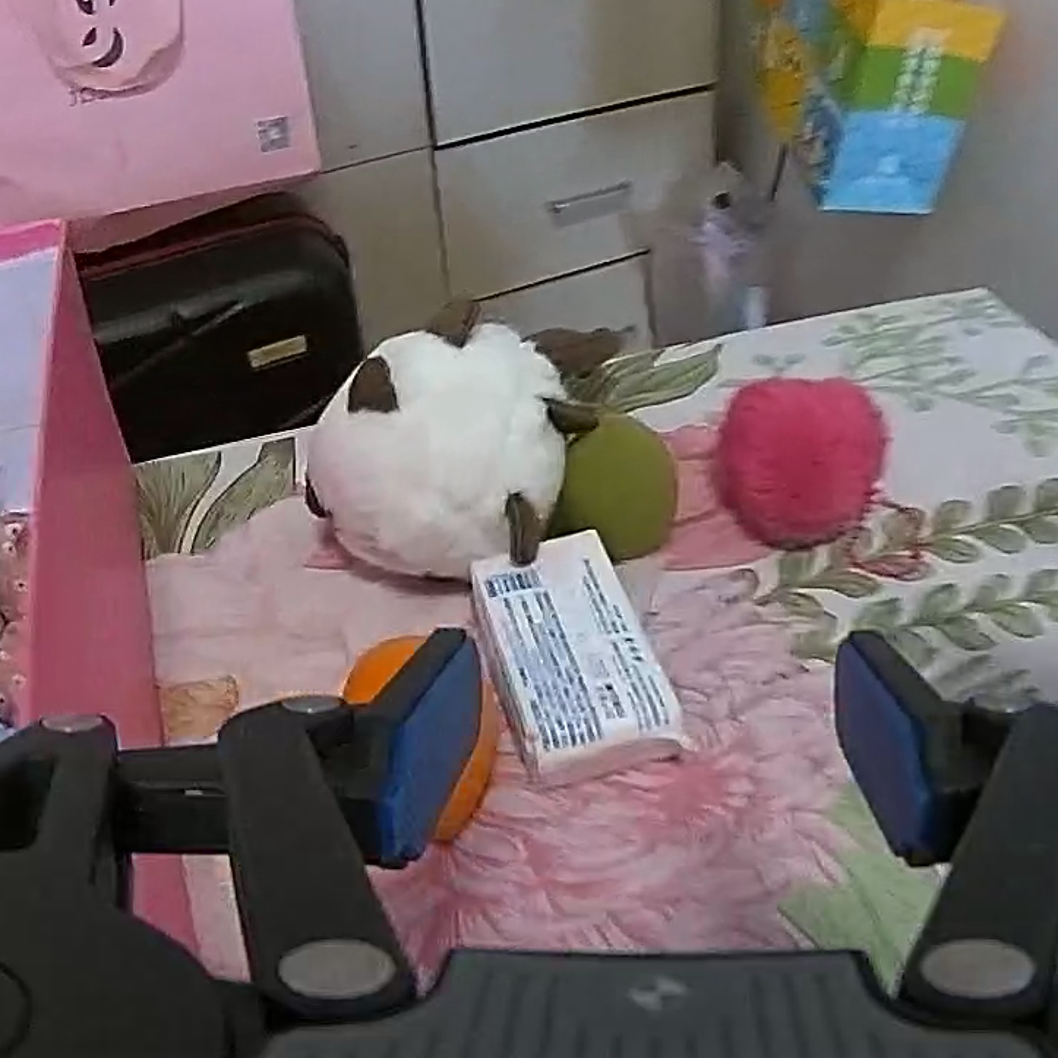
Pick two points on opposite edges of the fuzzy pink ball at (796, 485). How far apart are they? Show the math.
Real size ≈ 5.7 cm
Edge pixels: (796, 376), (796, 552)
Apparent size = 552 - 376 = 176 px
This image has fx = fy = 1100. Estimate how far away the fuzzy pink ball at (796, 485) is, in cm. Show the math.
Distance = focal length · real size / apparent size = 1100 · 5.7 / 176 = 35.6 cm
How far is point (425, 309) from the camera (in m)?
1.16
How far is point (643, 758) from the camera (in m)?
0.28
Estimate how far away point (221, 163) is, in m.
0.80
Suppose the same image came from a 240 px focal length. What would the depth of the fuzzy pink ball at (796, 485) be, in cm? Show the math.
Distance = focal length · real size / apparent size = 240 · 5.7 / 176 = 7.8 cm
